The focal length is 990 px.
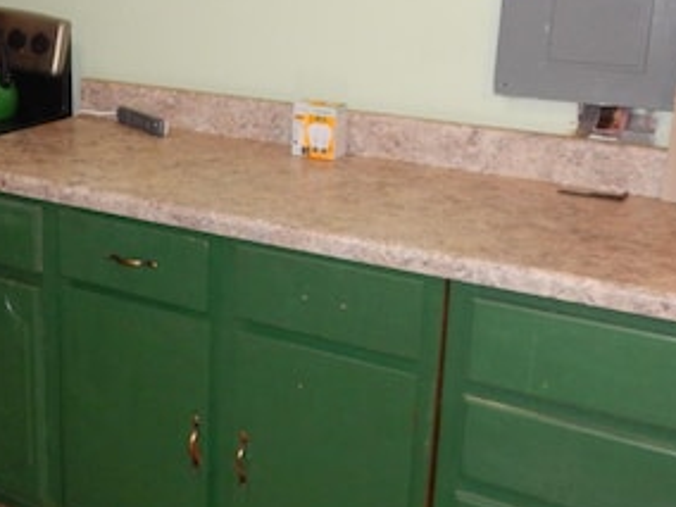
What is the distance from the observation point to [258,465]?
6.64ft

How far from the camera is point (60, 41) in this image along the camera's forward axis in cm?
257

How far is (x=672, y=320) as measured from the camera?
1.61m

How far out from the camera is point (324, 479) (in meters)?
1.97

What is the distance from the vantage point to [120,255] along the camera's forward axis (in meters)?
2.02

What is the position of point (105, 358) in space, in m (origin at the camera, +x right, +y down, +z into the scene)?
(-0.50, 0.23, 2.12)

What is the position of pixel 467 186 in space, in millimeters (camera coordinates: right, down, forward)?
(270, -145, 2170)

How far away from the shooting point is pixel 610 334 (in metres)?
1.66

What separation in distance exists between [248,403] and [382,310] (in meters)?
0.37

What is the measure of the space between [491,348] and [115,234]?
31.0 inches

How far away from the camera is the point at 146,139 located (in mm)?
2472

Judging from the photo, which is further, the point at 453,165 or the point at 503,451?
the point at 453,165

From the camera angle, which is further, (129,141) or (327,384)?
(129,141)

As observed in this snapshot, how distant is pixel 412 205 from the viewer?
6.56 ft

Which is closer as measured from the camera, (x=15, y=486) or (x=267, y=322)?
(x=267, y=322)

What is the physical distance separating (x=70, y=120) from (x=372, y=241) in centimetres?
125

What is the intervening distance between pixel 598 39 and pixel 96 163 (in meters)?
1.11

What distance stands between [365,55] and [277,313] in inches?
30.5

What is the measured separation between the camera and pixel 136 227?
1.99 m

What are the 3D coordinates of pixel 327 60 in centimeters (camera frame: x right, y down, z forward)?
(-3, -47, 242)

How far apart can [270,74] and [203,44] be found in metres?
0.21
